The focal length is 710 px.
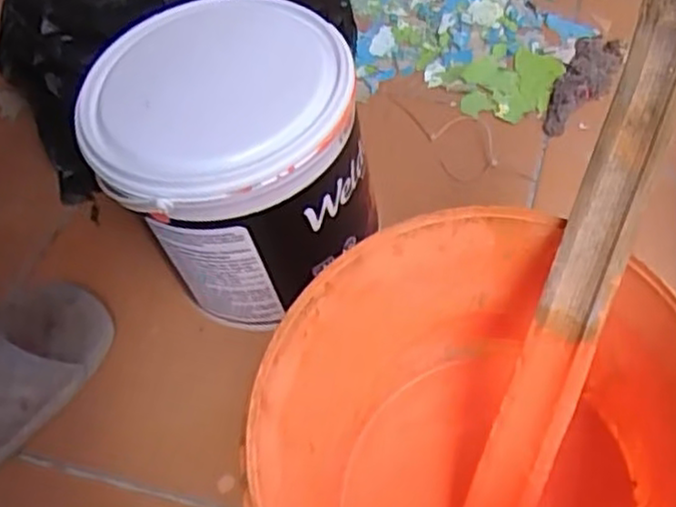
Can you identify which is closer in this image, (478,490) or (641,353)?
(641,353)

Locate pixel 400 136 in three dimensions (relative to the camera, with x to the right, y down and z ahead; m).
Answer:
(0.060, -0.113, 0.684)

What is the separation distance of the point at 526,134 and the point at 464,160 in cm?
6.7

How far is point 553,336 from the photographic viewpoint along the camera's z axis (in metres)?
0.378

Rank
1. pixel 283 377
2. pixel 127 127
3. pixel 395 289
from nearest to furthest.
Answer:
pixel 283 377
pixel 395 289
pixel 127 127

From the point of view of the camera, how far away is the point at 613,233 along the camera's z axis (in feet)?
1.139

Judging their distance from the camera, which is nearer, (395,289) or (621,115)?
(621,115)

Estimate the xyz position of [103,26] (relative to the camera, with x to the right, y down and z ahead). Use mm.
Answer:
(-184, -181, 590)

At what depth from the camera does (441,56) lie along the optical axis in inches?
28.52

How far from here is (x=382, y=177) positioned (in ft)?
2.256

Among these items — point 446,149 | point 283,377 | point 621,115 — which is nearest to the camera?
point 621,115

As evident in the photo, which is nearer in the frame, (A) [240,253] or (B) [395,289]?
(B) [395,289]

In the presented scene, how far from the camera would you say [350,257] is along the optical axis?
0.387 metres

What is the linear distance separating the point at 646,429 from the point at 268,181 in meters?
0.265

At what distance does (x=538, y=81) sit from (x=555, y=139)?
0.075 metres

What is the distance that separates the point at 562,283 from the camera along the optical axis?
0.367 m

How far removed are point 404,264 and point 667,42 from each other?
18.8 cm

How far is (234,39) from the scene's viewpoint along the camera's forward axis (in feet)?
1.704

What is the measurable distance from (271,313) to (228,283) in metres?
0.055

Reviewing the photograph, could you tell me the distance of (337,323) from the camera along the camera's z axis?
0.414 m

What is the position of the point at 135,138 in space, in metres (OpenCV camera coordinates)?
(-0.123, -0.073, 0.468)

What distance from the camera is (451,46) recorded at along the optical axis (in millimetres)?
732

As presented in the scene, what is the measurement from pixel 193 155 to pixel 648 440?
1.037 ft
